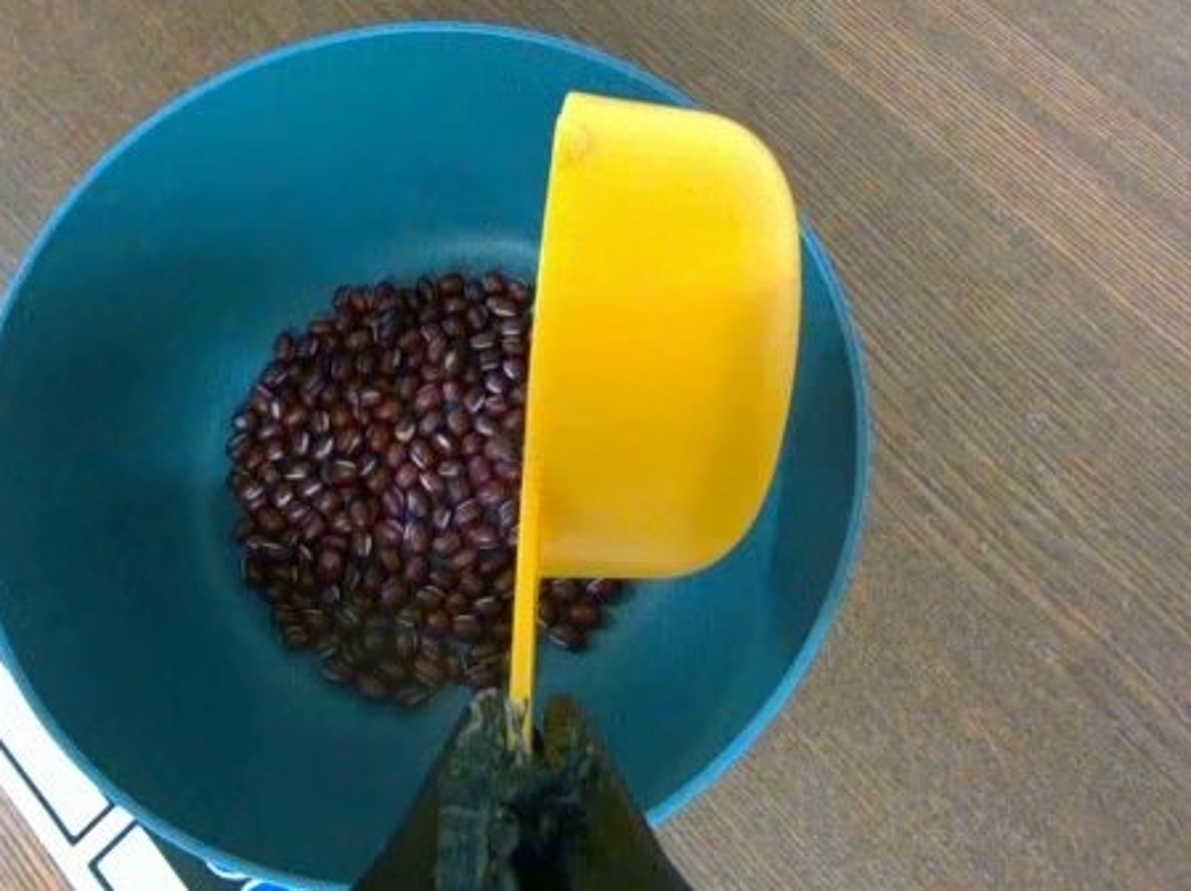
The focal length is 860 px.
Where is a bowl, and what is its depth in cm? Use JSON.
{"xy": [340, 168], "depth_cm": 20.9}
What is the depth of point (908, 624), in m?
0.25
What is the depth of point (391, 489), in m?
0.21
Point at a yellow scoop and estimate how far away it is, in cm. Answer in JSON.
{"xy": [664, 316], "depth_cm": 8.9}
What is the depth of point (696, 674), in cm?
17.5
